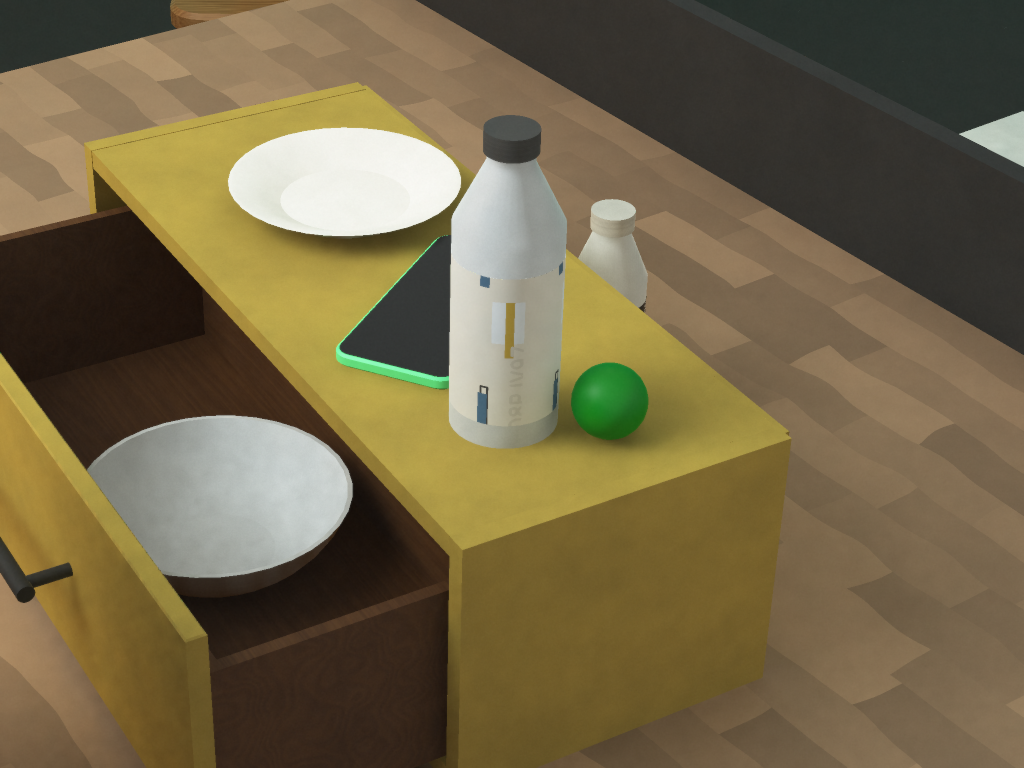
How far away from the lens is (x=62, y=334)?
150.2 cm

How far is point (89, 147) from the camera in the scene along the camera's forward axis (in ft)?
4.808

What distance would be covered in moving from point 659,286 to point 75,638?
1.994 feet

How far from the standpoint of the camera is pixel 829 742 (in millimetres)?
1243

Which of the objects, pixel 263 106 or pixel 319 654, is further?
pixel 263 106

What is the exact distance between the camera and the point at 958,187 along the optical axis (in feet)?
5.271

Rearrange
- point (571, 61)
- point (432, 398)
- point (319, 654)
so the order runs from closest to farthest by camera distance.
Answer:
point (319, 654), point (432, 398), point (571, 61)

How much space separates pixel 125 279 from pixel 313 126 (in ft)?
0.561

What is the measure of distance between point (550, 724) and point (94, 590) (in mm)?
265

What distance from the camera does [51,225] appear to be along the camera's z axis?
1.461 metres

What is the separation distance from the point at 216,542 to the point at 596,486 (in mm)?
311

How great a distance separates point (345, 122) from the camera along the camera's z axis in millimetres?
1510

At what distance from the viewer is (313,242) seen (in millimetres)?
1365

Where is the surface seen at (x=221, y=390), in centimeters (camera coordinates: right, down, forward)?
(-20.4, 0.5, 150.5)

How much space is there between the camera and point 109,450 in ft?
4.452

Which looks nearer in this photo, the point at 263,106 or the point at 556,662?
the point at 556,662

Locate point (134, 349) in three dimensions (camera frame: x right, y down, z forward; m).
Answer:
(-0.272, -0.025, 1.541)
